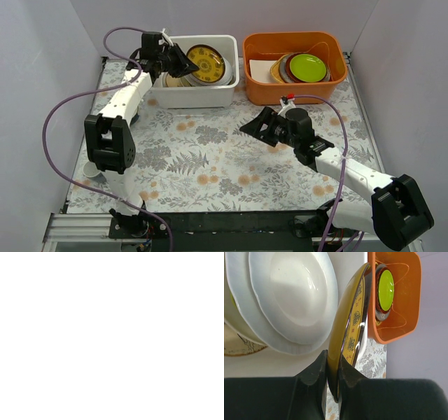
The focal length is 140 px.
the beige bird-and-branch plate located at [234, 346] vs the spot at pixel [372, 325] farther:
The spot at pixel [372, 325]
distance from the spot at pixel [440, 300] to the beige bird-and-branch plate located at [234, 346]:
31 inches
lens-to-spot at pixel [309, 398] distance:
2 inches
